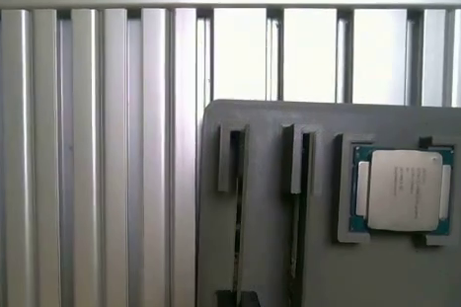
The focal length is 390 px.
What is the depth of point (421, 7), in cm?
21.8
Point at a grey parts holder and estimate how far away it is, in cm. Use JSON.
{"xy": [410, 293], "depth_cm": 21.7}
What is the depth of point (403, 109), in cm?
21.3
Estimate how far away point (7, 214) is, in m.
0.23
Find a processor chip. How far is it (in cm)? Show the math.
Location: (405, 177)
Edge pixels: (402, 230), (407, 150)
Apparent span = √((407 - 402)² + (230 - 150)²) = 80 px
Actual span ≈ 4.2 cm
Distance from the camera = focal length × actual span / apparent span = 390 × 4.2 / 80 = 20.5 cm
